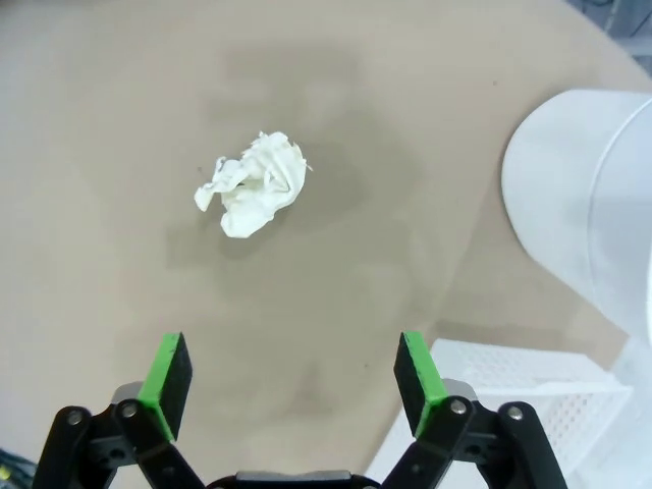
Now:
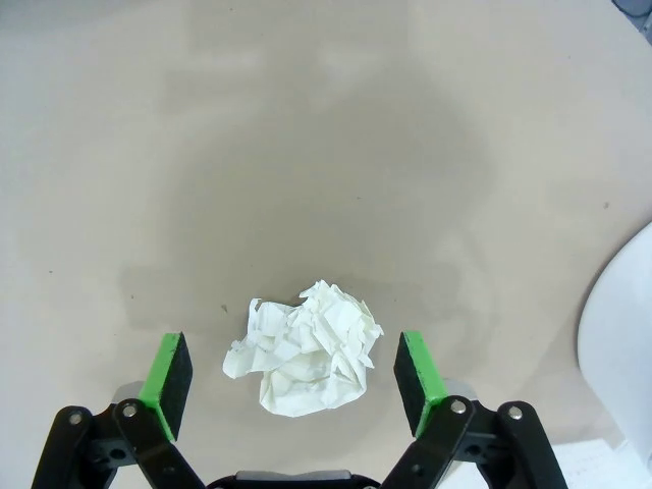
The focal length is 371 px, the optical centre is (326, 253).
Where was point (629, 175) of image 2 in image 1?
[510, 59]
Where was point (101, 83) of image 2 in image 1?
[126, 23]
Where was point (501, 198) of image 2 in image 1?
[392, 74]
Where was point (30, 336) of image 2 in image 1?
[48, 222]
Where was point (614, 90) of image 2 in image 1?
out of view
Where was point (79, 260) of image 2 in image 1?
[99, 142]
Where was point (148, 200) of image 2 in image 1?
[151, 91]
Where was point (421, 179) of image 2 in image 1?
[328, 63]
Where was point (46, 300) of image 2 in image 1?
[67, 182]
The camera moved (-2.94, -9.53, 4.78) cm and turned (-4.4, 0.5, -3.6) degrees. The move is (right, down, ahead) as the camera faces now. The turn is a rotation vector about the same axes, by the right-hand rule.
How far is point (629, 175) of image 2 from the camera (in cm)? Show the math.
Same point in image 1: (510, 59)
Lens distortion: too large to triangulate
Depth ≈ 14.4 cm
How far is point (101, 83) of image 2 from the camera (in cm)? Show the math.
Same point in image 1: (126, 23)
Lens distortion: too large to triangulate
Depth ≈ 10.8 cm
